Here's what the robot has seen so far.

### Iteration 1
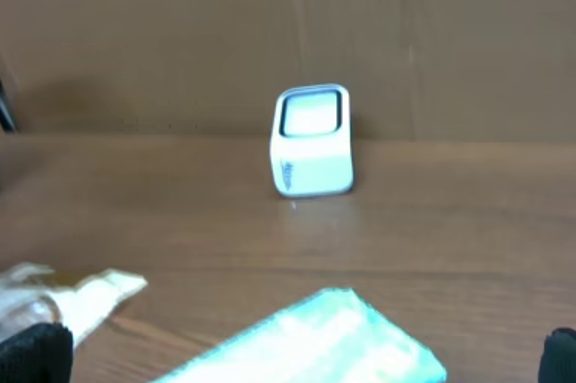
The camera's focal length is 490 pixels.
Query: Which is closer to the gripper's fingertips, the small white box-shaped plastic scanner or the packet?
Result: the packet

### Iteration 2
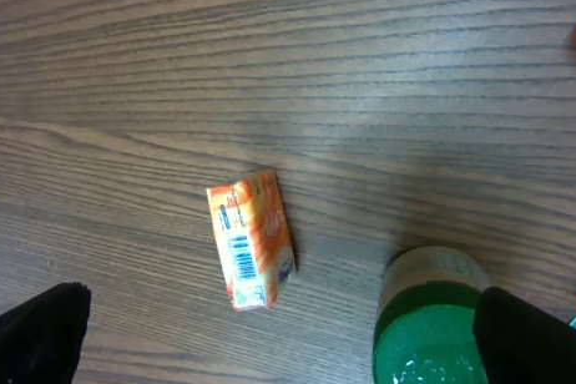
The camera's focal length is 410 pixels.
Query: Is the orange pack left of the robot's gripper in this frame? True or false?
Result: true
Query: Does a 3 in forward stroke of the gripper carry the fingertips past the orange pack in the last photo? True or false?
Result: false
